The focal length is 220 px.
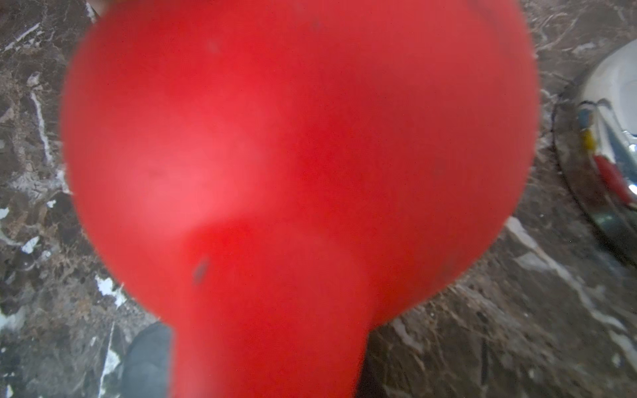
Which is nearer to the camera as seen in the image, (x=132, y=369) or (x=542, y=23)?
(x=132, y=369)

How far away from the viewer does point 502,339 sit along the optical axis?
0.097 metres

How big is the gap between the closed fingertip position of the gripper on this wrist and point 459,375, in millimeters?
63

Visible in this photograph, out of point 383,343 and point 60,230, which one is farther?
point 60,230

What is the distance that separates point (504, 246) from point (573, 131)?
7.1 cm

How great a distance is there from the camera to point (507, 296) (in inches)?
4.03

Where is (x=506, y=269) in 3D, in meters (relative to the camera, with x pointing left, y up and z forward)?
(-0.090, -0.032, 0.106)

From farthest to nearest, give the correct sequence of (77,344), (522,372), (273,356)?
1. (77,344)
2. (522,372)
3. (273,356)

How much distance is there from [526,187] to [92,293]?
24.2 cm

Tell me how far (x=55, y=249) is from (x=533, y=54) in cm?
32.4

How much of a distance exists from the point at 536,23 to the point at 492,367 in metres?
0.210

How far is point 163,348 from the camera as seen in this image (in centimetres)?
10.4

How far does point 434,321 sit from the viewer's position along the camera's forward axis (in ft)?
0.333

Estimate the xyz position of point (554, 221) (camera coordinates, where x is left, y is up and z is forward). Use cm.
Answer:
(-11.9, -1.1, 11.1)

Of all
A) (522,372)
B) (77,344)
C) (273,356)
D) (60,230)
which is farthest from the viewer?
(60,230)

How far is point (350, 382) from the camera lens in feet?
0.217

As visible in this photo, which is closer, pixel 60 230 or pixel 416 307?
pixel 416 307

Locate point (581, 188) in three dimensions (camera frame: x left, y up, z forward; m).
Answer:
(-0.133, 0.004, 0.112)

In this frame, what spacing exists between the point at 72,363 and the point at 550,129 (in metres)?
0.281

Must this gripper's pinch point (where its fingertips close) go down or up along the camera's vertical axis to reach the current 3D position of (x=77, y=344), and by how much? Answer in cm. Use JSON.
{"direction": "down", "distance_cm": 1.9}

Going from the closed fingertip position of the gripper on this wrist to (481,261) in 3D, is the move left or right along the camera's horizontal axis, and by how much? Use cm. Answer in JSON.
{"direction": "right", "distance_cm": 8.0}

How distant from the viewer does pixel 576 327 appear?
0.314 feet

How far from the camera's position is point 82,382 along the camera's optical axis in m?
0.107

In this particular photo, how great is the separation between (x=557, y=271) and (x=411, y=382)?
0.274ft

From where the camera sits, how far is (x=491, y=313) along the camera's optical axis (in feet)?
0.330

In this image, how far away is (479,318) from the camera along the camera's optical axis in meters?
0.100

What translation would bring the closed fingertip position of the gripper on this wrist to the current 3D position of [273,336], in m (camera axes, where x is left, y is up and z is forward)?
(0.009, 0.026, -0.052)
